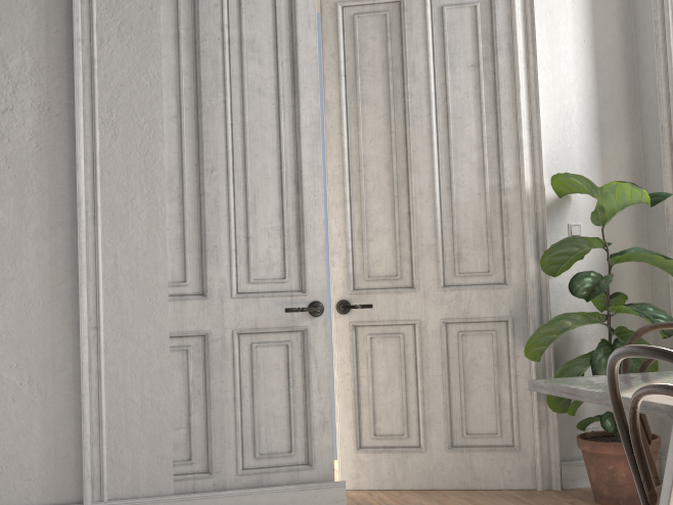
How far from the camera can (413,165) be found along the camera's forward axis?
4.92 metres

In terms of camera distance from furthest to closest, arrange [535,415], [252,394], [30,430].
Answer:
[535,415], [252,394], [30,430]

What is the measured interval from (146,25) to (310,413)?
206cm

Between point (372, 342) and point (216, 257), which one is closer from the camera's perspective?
point (216, 257)

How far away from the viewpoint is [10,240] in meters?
4.19

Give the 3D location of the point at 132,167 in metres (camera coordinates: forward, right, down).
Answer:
(4.34, -0.98, -0.41)

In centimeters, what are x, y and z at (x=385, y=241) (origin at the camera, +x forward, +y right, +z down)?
(495, 26, -6)

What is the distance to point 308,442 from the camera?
4.50 metres

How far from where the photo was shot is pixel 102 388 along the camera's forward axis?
4.23m

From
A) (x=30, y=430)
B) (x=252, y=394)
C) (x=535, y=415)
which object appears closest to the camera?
(x=30, y=430)

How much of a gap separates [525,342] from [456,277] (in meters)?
0.50

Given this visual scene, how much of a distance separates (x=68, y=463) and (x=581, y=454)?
2.60 meters

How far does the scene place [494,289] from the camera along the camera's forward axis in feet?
15.8

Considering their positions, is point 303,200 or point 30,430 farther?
point 303,200

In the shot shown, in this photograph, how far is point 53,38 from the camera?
429cm

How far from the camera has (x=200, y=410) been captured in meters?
4.39

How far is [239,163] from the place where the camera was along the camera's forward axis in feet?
14.8

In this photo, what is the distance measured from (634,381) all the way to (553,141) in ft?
8.64

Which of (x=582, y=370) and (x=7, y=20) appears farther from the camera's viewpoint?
(x=582, y=370)

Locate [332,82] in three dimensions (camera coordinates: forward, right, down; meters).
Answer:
(5.01, -0.02, -0.94)

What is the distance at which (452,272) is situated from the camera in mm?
4877

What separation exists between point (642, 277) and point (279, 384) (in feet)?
6.77

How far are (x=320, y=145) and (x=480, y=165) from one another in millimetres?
905
